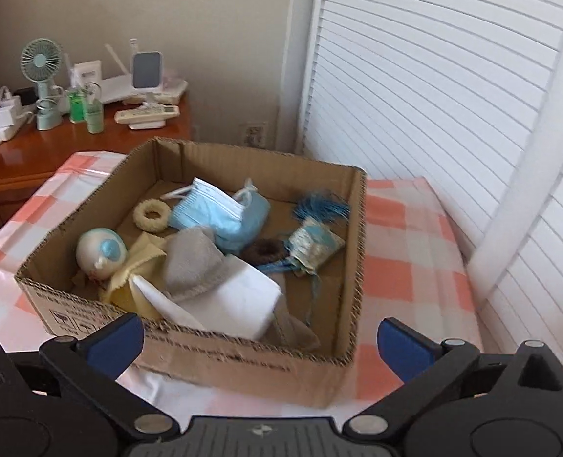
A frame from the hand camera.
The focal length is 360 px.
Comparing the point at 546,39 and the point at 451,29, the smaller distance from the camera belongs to the point at 546,39.
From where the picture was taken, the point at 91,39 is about 30.2 inches away.
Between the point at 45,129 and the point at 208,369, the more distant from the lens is the point at 45,129.
